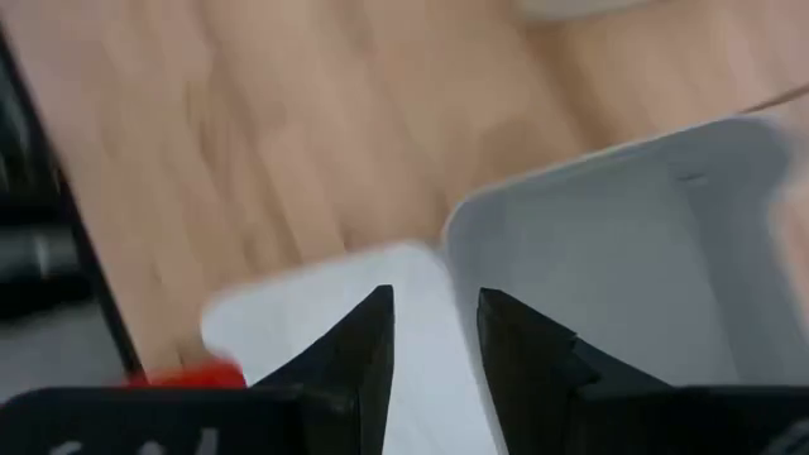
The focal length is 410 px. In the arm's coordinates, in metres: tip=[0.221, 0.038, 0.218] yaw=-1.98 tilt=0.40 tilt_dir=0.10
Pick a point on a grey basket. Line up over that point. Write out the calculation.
Grey basket: at (621, 253)
Going straight down, the gripper lands at: (472, 248)
Offset right in the picture ~ 0.110 m
Offset up in the picture ~ -0.001 m
Picture right, in the arm's axes = (cos(yaw), sin(yaw)) = (cos(-1.98), sin(-1.98)) = (-0.398, -0.917)
Picture up, in the arm's axes = (-sin(yaw), cos(yaw)) = (0.917, -0.398)
Move = offset right * picture right + offset up * picture up = 0.110 * (-0.398, -0.917) + (-0.001) * (0.917, -0.398) = (-0.045, -0.100) m
Goal = tip + move = (0.221, 0.038) + (-0.045, -0.100) = (0.176, -0.062) m
Distance to move = sqrt((-0.045)**2 + (-0.100)**2) = 0.110 m
Already lined up (within 0.02 m)? 0.110 >= 0.02, so no
